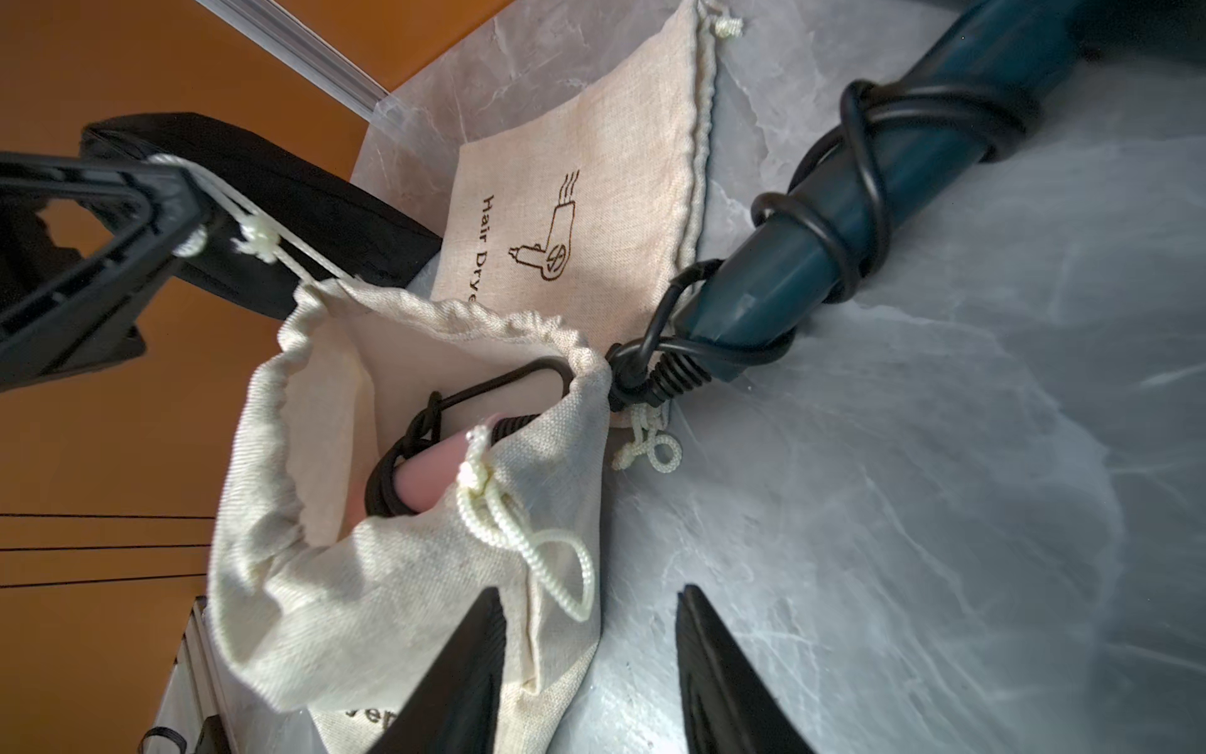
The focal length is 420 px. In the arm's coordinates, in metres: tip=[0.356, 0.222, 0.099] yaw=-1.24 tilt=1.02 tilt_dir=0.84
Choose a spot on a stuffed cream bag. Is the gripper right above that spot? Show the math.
Stuffed cream bag: at (336, 616)
Spot straight below the gripper: (736, 585)
Gap right in the image: about -0.073 m
Gap up in the image: about -0.006 m
Image right, in the arm's axes = (cos(yaw), sin(yaw)) = (cos(-1.24), sin(-1.24)) = (0.325, -0.946)
Image up, in the arm's axes = (-sin(yaw), cos(yaw)) = (0.946, 0.325)
Move = gap right * image right + gap up * image up = -0.073 * (0.325, -0.946) + (-0.006) * (0.946, 0.325) = (-0.029, 0.067) m
Goal = tip + move = (0.356, 0.222) + (-0.029, 0.067) = (0.327, 0.289) m
Length of the move = sqrt((-0.029)^2 + 0.067^2) = 0.073 m
Lined up (within 0.02 m)? 0.073 >= 0.02, so no
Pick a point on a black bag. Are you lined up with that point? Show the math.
Black bag: at (358, 231)
Spot straight below the gripper: (736, 585)
Gap right in the image: about -0.264 m
Gap up in the image: about 0.236 m
Image right, in the arm's axes = (cos(yaw), sin(yaw)) = (cos(-1.24), sin(-1.24)) = (0.325, -0.946)
Image up, in the arm's axes = (-sin(yaw), cos(yaw)) = (0.946, 0.325)
Move = gap right * image right + gap up * image up = -0.264 * (0.325, -0.946) + 0.236 * (0.946, 0.325) = (0.137, 0.326) m
Goal = tip + move = (0.356, 0.222) + (0.137, 0.326) = (0.493, 0.548) m
Length of the move = sqrt(0.137^2 + 0.326^2) = 0.354 m
Lined up (within 0.02 m)? 0.354 >= 0.02, so no
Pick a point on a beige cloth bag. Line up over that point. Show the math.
Beige cloth bag: at (575, 215)
Spot straight below the gripper: (736, 585)
Gap right in the image: about -0.076 m
Gap up in the image: about 0.193 m
Image right, in the arm's axes = (cos(yaw), sin(yaw)) = (cos(-1.24), sin(-1.24)) = (0.325, -0.946)
Image up, in the arm's axes = (-sin(yaw), cos(yaw)) = (0.946, 0.325)
Move = gap right * image right + gap up * image up = -0.076 * (0.325, -0.946) + 0.193 * (0.946, 0.325) = (0.158, 0.135) m
Goal = tip + move = (0.356, 0.222) + (0.158, 0.135) = (0.514, 0.357) m
Length of the move = sqrt(0.158^2 + 0.135^2) = 0.208 m
Lined up before the move (within 0.02 m)? 0.208 >= 0.02, so no
